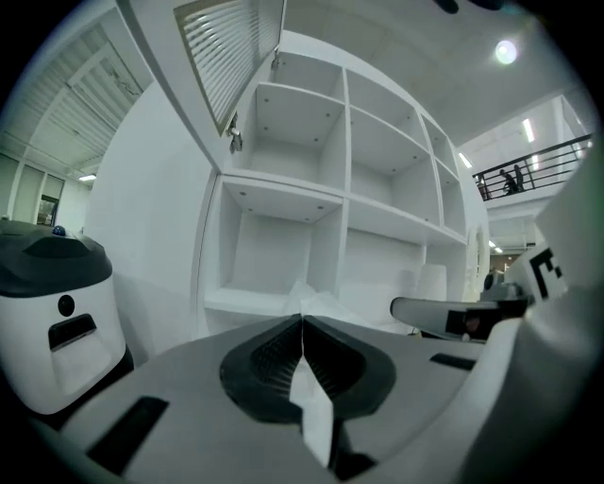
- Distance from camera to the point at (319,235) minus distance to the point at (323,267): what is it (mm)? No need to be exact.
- ~64 millimeters
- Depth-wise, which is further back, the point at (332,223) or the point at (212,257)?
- the point at (332,223)
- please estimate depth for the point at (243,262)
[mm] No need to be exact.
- ~495 millimeters
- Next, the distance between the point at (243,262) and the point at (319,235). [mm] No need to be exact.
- ~290 millimeters
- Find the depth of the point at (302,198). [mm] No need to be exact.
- ~300 millimeters
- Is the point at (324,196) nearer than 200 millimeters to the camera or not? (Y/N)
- N
